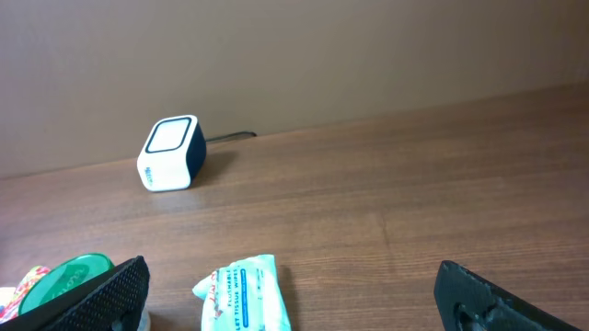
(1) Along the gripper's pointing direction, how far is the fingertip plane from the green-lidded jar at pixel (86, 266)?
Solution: 11.4 cm
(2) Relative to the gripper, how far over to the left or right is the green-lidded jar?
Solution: left: 17.0 cm
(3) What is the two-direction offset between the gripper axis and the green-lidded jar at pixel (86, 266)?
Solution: left: 17.0 cm / down: 10.7 cm
